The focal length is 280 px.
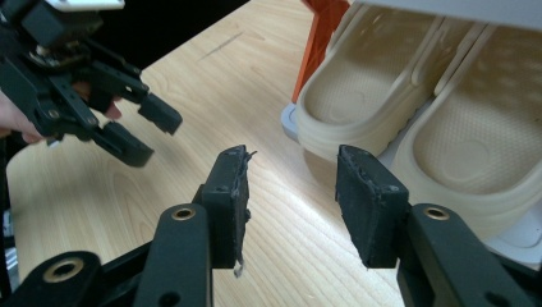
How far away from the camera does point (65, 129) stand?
0.19 m

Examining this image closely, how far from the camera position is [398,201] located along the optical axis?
0.07 meters

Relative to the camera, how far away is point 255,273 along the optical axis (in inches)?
8.87

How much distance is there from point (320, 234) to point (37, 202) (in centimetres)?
34.0

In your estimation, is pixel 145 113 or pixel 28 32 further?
pixel 145 113

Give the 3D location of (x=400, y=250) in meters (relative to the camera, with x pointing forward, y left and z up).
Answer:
(0.074, -0.035, -0.026)

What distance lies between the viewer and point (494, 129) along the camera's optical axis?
20.4 centimetres

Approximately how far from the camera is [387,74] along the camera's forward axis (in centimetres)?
25.5

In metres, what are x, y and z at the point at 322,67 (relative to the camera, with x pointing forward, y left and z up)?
(0.254, -0.048, 0.078)

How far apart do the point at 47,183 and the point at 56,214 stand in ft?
0.20

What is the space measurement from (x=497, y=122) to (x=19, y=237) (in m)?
0.48

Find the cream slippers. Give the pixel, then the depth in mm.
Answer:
[366, 125], 211 mm

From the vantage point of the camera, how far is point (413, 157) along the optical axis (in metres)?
0.18

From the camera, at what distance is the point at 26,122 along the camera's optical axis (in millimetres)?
222

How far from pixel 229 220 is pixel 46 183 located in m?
0.39

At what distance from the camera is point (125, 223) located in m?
0.28

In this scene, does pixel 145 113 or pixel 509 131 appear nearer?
pixel 509 131
